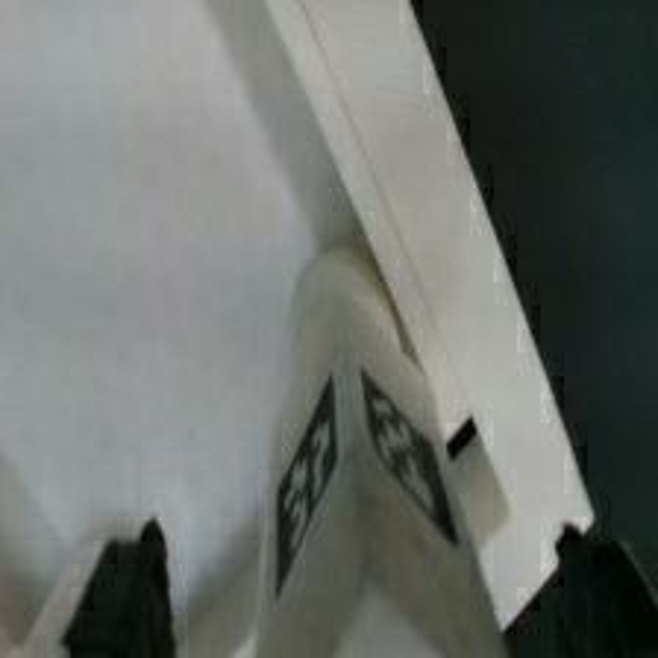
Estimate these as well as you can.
(1) Determine whether the surface at (295, 168) or the surface at (442, 521) is closer to the camera.
Solution: The surface at (442, 521).
(2) I want to know how far the surface at (433, 556) is from the surface at (157, 392).
Solution: Approximately 110 millimeters.
(3) For this image, is the surface at (541, 257) less than 68 millimeters away from the camera?
Solution: Nope.
(4) How far is the surface at (442, 521) located from the surface at (586, 113)?
Solution: Approximately 104 millimeters.
